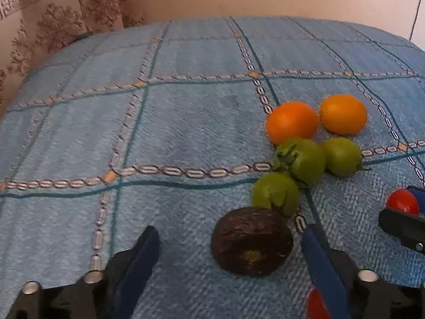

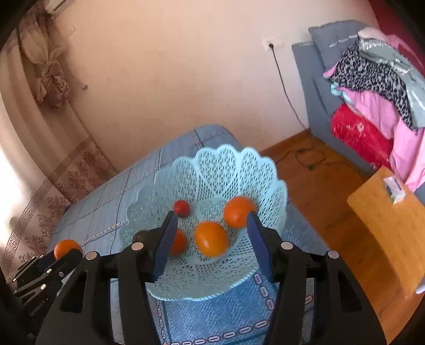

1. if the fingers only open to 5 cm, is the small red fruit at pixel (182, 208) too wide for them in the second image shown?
No.
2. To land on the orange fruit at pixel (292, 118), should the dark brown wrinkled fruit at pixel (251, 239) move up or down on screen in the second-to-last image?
up
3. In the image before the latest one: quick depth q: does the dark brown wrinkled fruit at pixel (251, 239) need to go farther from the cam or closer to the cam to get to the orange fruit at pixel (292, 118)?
farther
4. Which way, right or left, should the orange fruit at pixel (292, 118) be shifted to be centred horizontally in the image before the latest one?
left
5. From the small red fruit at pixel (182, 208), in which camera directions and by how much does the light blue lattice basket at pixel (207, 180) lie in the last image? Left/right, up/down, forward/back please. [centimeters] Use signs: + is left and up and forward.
(-3.6, 4.0, 2.8)
